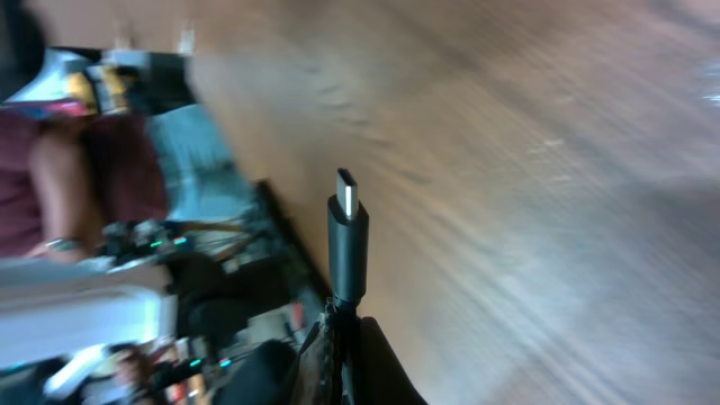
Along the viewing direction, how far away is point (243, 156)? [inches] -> 23.4 in
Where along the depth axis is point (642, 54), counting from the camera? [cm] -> 16.0 cm
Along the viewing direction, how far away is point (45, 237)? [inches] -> 38.9 in
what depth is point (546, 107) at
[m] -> 0.197 m
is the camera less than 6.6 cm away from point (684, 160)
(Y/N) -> N
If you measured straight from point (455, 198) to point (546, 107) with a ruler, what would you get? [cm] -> 8.6 cm
